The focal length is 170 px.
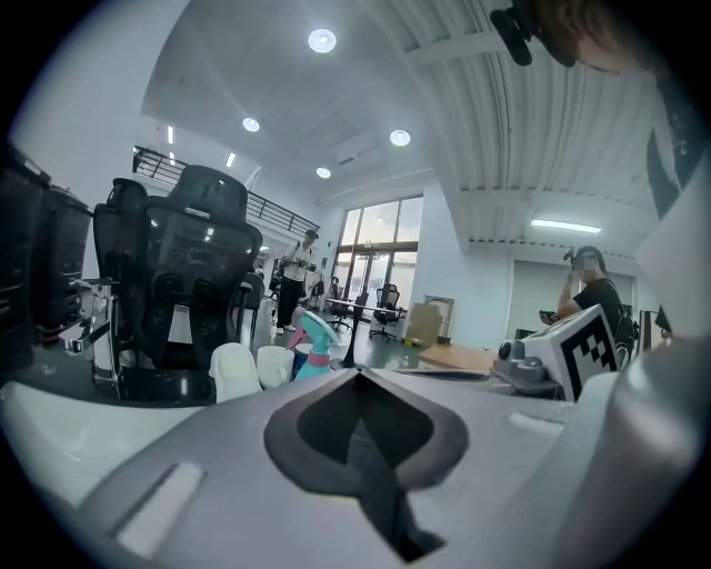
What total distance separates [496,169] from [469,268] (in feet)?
8.072

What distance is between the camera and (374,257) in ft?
17.207

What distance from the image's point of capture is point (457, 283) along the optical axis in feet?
11.696

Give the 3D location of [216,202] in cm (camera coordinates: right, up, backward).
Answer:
(-49.9, 29.2, -45.6)

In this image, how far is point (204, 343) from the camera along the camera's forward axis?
0.558 m

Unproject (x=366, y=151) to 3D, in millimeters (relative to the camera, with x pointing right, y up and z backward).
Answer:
(265, 3750, -3977)

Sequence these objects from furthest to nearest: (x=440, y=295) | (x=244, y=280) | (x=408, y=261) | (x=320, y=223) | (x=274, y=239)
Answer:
1. (x=320, y=223)
2. (x=274, y=239)
3. (x=408, y=261)
4. (x=440, y=295)
5. (x=244, y=280)

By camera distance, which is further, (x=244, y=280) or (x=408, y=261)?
(x=408, y=261)

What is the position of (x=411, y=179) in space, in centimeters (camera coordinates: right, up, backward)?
(155.9, 299.7, -417.1)

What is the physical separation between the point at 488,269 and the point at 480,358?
9.574 feet

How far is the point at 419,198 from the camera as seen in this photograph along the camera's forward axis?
4.640 metres

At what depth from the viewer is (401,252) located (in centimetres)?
480.2

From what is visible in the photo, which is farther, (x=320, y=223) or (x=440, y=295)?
(x=320, y=223)

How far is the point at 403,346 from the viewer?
326.2cm

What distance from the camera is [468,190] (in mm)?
1960

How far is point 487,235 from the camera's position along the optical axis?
2.956 m

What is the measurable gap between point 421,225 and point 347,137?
3185 millimetres

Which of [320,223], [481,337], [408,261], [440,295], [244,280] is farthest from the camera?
[320,223]

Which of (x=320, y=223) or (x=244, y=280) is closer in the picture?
(x=244, y=280)

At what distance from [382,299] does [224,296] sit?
3.140 m

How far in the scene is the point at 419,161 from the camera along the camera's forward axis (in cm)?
381.1

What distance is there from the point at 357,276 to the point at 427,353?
14.371 feet

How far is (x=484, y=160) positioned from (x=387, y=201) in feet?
13.704
